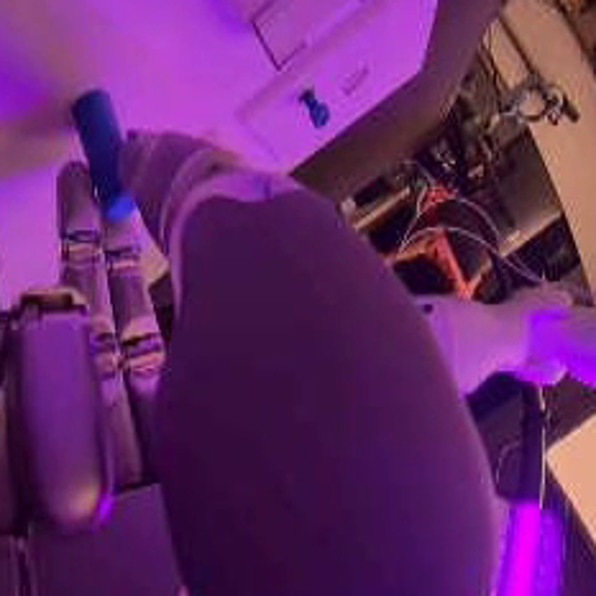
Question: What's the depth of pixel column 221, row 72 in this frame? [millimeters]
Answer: approx. 157 millimeters

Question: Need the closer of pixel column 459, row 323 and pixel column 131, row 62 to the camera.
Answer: pixel column 131, row 62

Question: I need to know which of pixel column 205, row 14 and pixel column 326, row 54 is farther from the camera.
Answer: pixel column 326, row 54

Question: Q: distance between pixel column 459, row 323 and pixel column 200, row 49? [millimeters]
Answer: approx. 404 millimeters

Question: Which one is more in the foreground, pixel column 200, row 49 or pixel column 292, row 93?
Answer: pixel column 200, row 49

